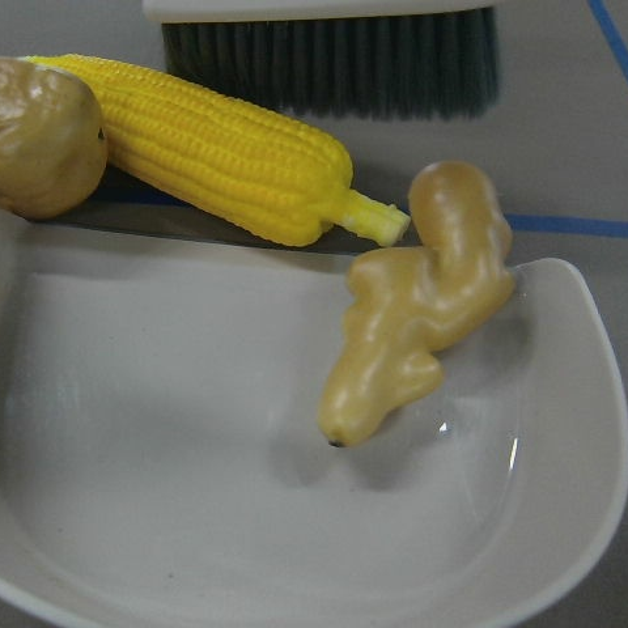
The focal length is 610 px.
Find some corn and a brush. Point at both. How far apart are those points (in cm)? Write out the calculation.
Corn: at (242, 162), depth ≈ 24.2 cm
Brush: at (403, 59), depth ≈ 24.6 cm
Offset in the image plane ≈ 7.8 cm
Depth offset = 24.6 − 24.2 = 0.4 cm
Distance = √(offset in the image plane² + depth offset²) = √(7.8² + 0.4²) = 7.8 cm
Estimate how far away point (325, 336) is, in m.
0.242
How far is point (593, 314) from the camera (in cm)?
20.4
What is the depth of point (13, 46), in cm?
35.2
